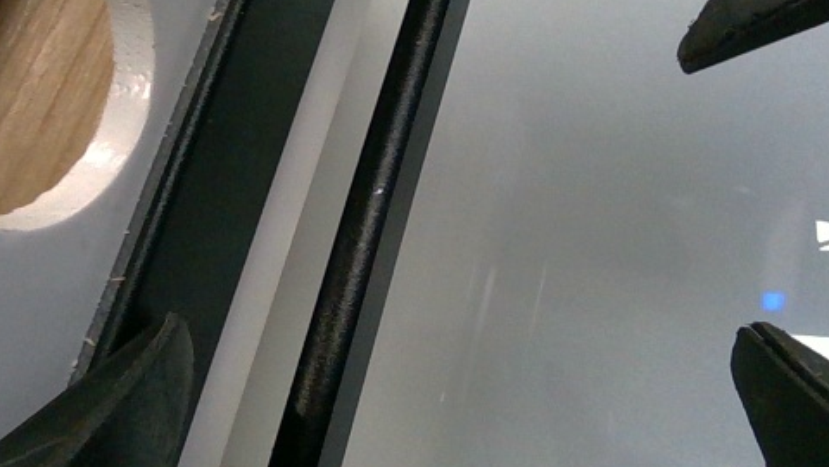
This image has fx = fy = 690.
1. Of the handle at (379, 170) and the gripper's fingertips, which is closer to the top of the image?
The handle at (379, 170) is nearer the top of the image than the gripper's fingertips.
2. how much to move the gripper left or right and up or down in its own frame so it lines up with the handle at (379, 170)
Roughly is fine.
Move 1 cm left and 2 cm up.
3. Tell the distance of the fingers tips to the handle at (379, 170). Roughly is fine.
3 cm in a straight line.
